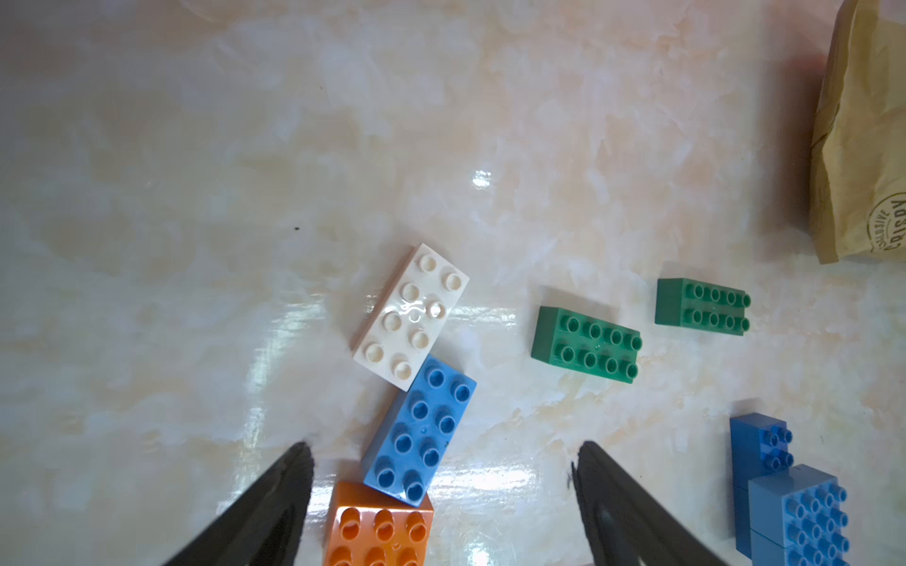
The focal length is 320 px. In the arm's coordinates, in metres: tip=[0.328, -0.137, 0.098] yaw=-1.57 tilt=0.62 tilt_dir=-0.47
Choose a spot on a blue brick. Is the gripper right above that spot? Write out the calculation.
Blue brick: at (421, 431)
Going straight down, the gripper lands at: (407, 396)
Gap right in the image ≈ 0.007 m
Gap up in the image ≈ -0.018 m
Image right, in the arm's axes = (cos(yaw), sin(yaw)) = (cos(-1.57), sin(-1.57)) = (0.001, -1.000)
Image up, in the arm's axes = (-sin(yaw), cos(yaw)) = (1.000, 0.001)
Move = gap right * image right + gap up * image up = 0.007 * (0.001, -1.000) + (-0.018) * (1.000, 0.001) = (-0.018, -0.007) m
Target = tip + move = (0.328, -0.137) + (-0.018, -0.007) = (0.310, -0.144) m
Distance to move = sqrt((-0.018)^2 + (-0.007)^2) = 0.019 m
Lined up (within 0.02 m)? 0.019 < 0.02, so yes
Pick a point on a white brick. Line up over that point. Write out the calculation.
White brick: at (412, 315)
Going straight down, the gripper lands at: (407, 396)
Gap right in the image ≈ 0.002 m
Gap up in the image ≈ 0.037 m
Image right, in the arm's axes = (cos(yaw), sin(yaw)) = (cos(-1.57), sin(-1.57)) = (0.001, -1.000)
Image up, in the arm's axes = (-sin(yaw), cos(yaw)) = (1.000, 0.001)
Move = gap right * image right + gap up * image up = 0.002 * (0.001, -1.000) + 0.037 * (1.000, 0.001) = (0.037, -0.002) m
Target = tip + move = (0.328, -0.137) + (0.037, -0.002) = (0.365, -0.139) m
Distance to move = sqrt(0.037^2 + (-0.002)^2) = 0.037 m
Lined up before the move (within 0.02 m)? 0.037 >= 0.02, so no
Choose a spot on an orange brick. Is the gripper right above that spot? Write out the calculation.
Orange brick: at (380, 527)
Going straight down, the gripper lands at: (407, 396)
Gap right in the image ≈ -0.013 m
Gap up in the image ≈ -0.055 m
Image right, in the arm's axes = (cos(yaw), sin(yaw)) = (cos(-1.57), sin(-1.57)) = (0.001, -1.000)
Image up, in the arm's axes = (-sin(yaw), cos(yaw)) = (1.000, 0.001)
Move = gap right * image right + gap up * image up = -0.013 * (0.001, -1.000) + (-0.055) * (1.000, 0.001) = (-0.055, 0.013) m
Target = tip + move = (0.328, -0.137) + (-0.055, 0.013) = (0.273, -0.124) m
Distance to move = sqrt((-0.055)^2 + 0.013^2) = 0.057 m
Lined up (within 0.02 m)? 0.057 >= 0.02, so no
